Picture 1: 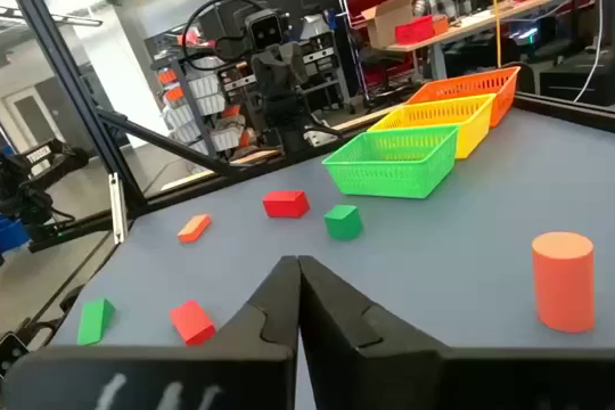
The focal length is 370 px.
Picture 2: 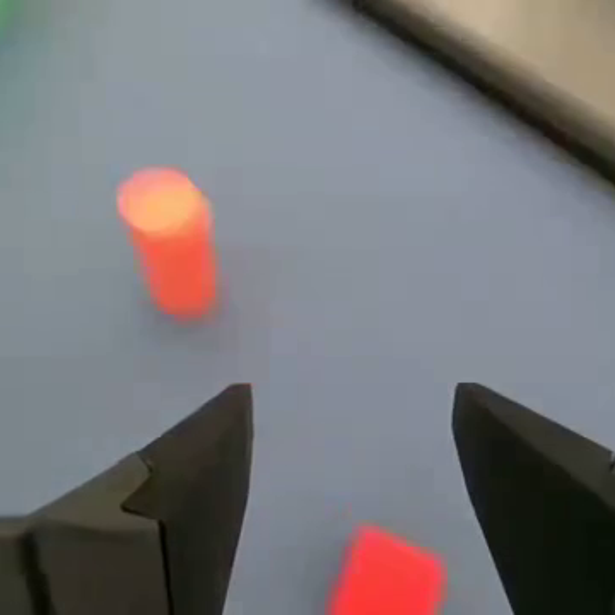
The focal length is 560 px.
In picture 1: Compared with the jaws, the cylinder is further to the right in the image.
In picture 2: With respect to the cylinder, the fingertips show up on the right side of the frame.
